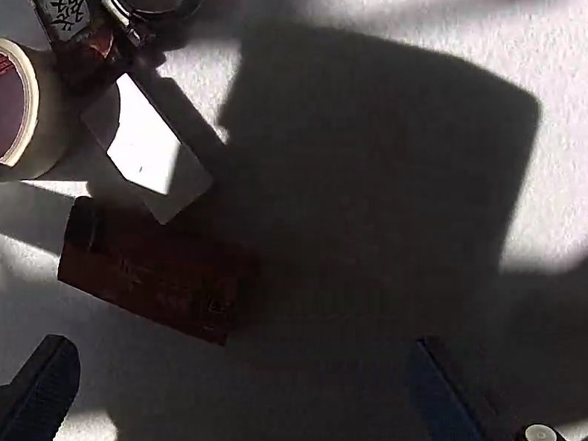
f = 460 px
From where this photo was taken, how far away is the white eraser block at (131, 130) in cm? Number only.
Answer:
15.1
Planning a pinch grasp on the white eraser block at (131, 130): how wide is it in cm? Number only.
Answer:
2.3
